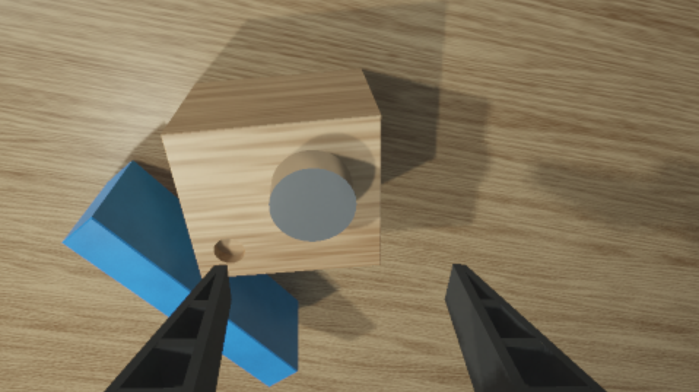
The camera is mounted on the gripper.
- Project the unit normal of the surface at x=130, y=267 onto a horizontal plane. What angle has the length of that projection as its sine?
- 0 degrees
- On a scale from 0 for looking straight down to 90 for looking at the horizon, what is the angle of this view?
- 32 degrees
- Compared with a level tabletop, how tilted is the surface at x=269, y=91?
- 90 degrees
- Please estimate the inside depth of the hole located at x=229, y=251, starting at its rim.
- 7mm
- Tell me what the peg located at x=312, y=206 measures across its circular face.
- 40mm
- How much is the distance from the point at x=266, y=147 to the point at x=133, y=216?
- 108mm
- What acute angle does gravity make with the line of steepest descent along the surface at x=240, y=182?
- 90 degrees
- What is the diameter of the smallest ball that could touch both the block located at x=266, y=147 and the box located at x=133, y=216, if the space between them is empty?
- 20mm
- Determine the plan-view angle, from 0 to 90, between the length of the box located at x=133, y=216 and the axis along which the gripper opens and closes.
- 50 degrees
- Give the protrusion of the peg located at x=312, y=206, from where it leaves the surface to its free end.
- 18mm
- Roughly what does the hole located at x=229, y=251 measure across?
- 17mm
